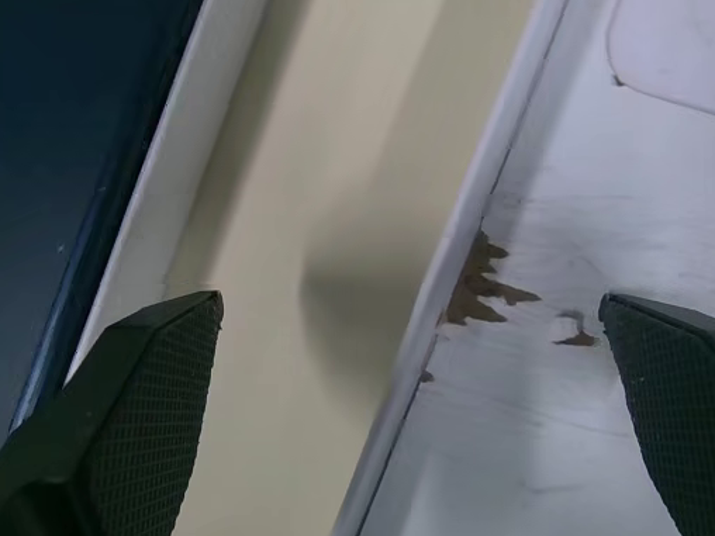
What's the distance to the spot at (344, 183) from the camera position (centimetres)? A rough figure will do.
Depth: 12 cm.

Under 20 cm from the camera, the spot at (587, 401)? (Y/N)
Y

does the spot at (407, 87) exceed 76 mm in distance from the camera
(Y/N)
Y

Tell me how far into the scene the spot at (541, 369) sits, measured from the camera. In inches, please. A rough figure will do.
Estimated at 4 in.

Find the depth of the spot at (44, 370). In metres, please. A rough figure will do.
About 0.10 m.

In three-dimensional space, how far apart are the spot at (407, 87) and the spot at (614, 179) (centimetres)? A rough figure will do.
My estimate is 5 cm.

